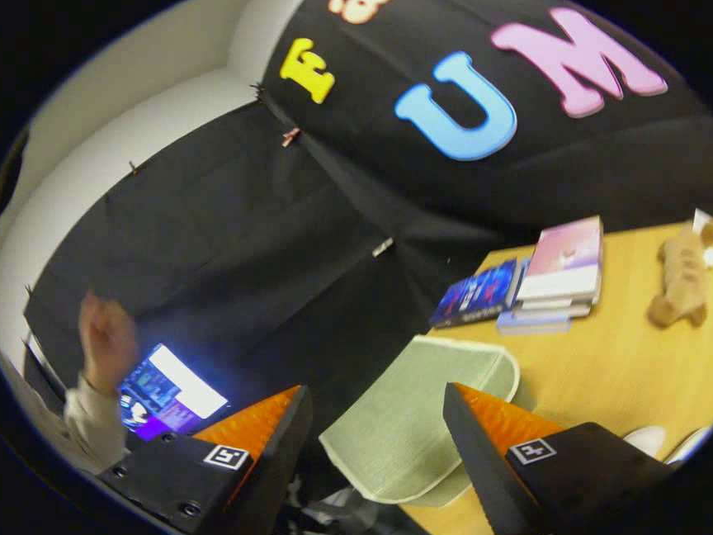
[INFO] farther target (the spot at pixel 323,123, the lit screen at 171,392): the spot at pixel 323,123
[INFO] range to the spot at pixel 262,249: 106cm
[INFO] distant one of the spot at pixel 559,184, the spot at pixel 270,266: the spot at pixel 270,266
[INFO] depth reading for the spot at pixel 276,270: 105cm
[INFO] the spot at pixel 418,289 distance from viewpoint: 116cm
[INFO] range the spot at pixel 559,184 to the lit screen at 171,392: 133cm
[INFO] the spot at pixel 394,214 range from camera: 114cm
